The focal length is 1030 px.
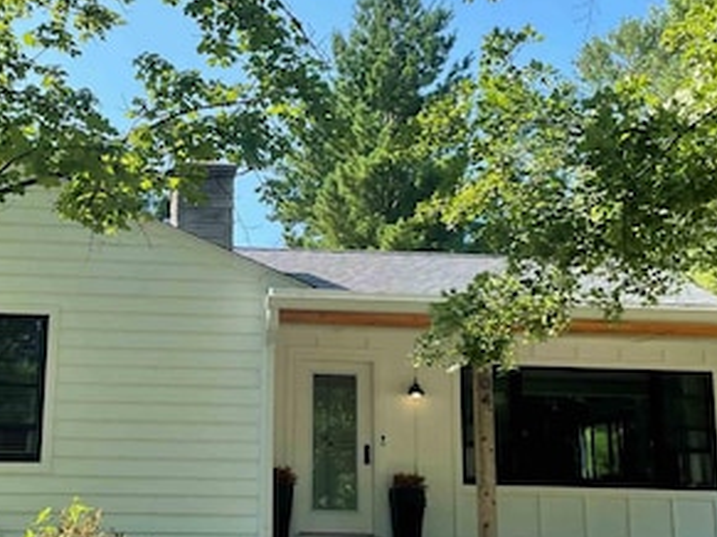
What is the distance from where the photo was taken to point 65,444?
31.6 ft

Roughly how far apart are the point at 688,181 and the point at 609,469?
7.34 m

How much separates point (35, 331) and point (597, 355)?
6.24 m

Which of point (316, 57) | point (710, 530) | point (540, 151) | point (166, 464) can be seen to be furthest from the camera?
point (710, 530)

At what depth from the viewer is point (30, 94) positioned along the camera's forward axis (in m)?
5.47

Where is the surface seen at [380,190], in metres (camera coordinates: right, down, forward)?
(0.51, -1.97, 26.29)

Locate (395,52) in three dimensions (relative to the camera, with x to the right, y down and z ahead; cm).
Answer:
(97, -599, 2885)

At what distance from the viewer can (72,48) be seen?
6.14 m

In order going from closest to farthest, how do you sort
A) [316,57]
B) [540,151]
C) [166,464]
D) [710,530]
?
[316,57], [540,151], [166,464], [710,530]

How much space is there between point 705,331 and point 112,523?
6.52 metres

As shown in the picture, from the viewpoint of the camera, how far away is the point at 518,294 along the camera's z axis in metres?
7.28

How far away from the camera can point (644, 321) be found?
439 inches

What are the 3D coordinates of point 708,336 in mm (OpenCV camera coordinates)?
(3733, 733, 11622)

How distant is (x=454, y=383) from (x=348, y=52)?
18.5 meters

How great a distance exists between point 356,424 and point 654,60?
1321cm

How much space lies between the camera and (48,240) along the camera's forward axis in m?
10.00

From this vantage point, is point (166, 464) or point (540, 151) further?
point (166, 464)

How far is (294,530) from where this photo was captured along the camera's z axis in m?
11.0

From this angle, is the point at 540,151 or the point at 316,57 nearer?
the point at 316,57

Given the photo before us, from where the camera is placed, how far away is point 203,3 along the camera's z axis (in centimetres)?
460

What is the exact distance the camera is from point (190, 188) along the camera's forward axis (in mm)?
5799

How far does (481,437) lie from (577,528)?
2068 mm
